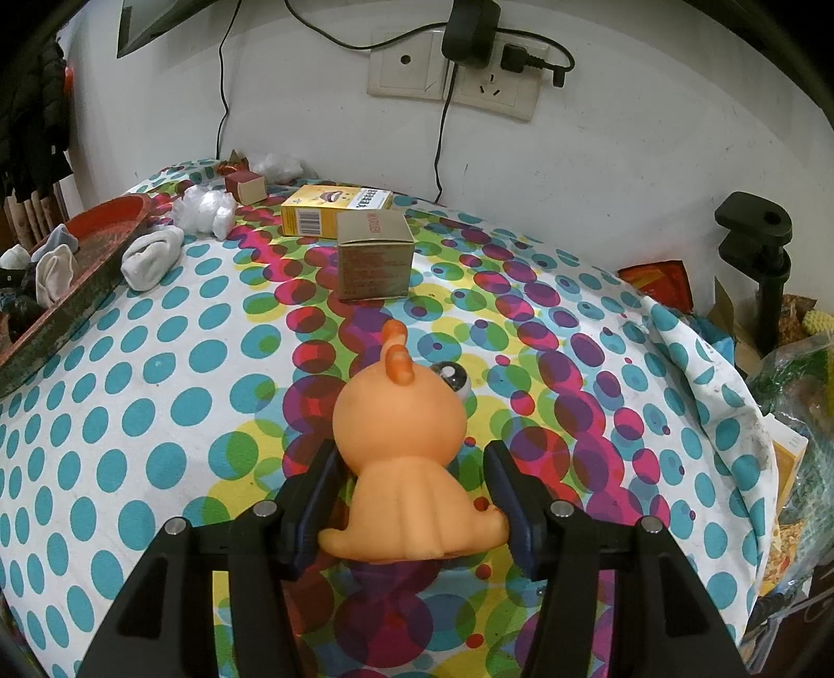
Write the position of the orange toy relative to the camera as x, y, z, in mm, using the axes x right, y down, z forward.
[-4, 17, 92]
